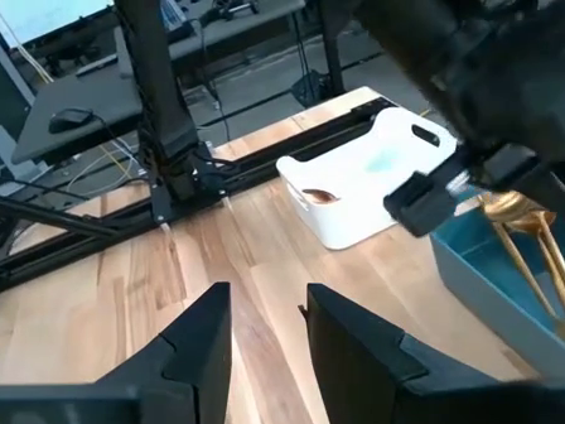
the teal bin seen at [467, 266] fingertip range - 0.30 m.
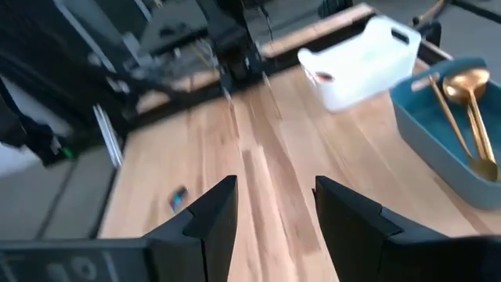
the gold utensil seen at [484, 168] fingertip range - 0.34 m.
